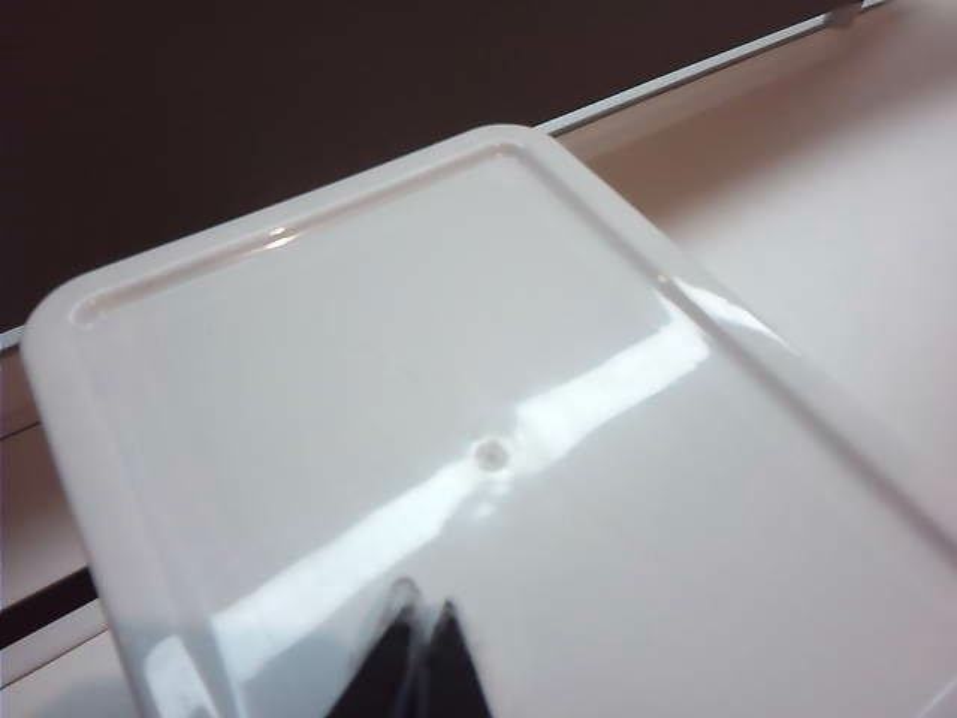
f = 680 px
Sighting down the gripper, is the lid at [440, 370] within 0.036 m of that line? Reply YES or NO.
YES
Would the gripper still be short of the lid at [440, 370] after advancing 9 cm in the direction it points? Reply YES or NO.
NO
